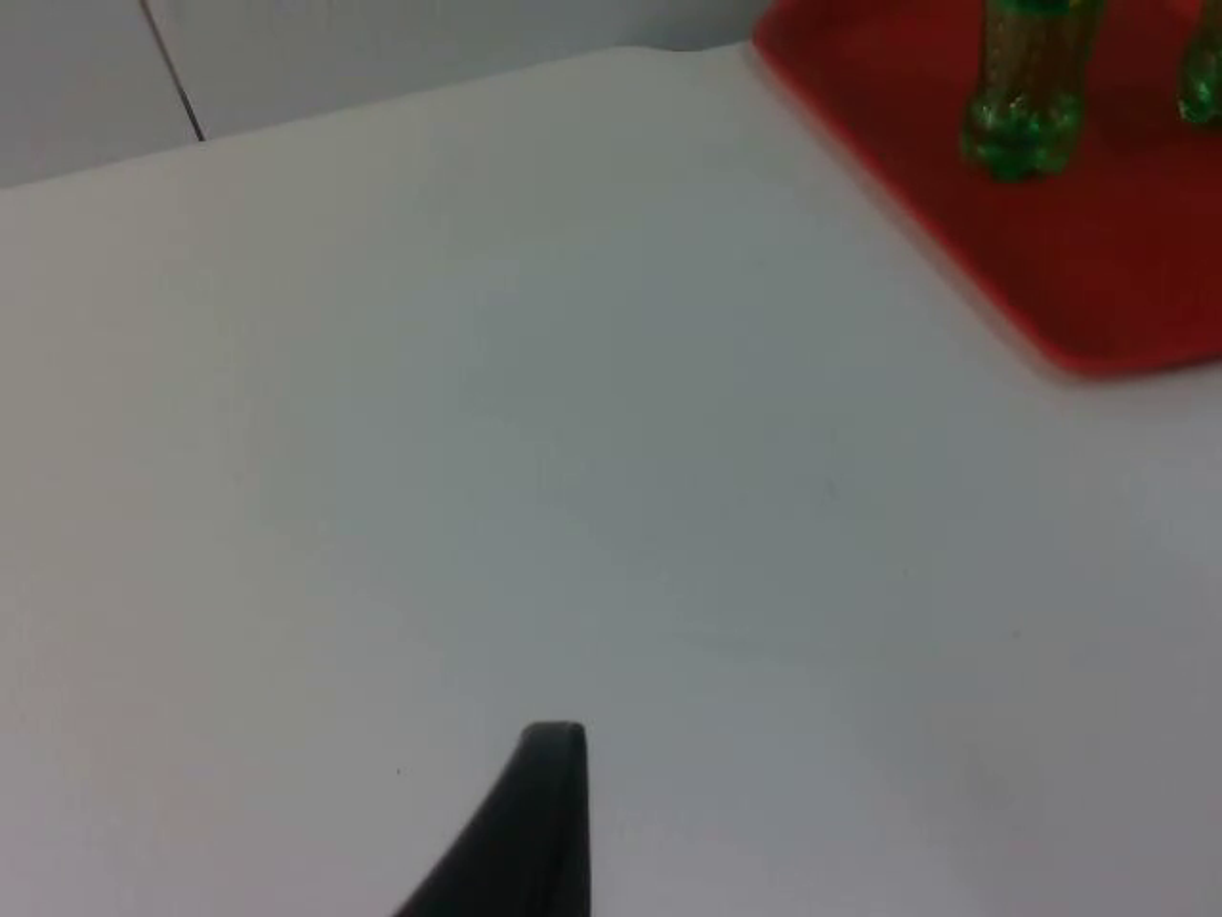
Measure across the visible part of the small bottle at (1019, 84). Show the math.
Real size ≈ 5.2 cm
Opposite edges: (978, 77), (1082, 95)
Size in pixels = √((1082 - 978)² + (95 - 77)²) = 106 px
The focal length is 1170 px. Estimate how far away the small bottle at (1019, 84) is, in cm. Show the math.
Distance from the camera = focal length × real size / size in pixels = 1170 × 5.2 / 106 = 57.4 cm
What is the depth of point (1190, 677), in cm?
43.3
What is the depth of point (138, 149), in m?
0.713
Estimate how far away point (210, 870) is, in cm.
41.9
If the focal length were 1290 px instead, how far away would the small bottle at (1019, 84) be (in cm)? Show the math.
Distance from the camera = focal length × real size / size in pixels = 1290 × 5.2 / 106 = 63.3 cm
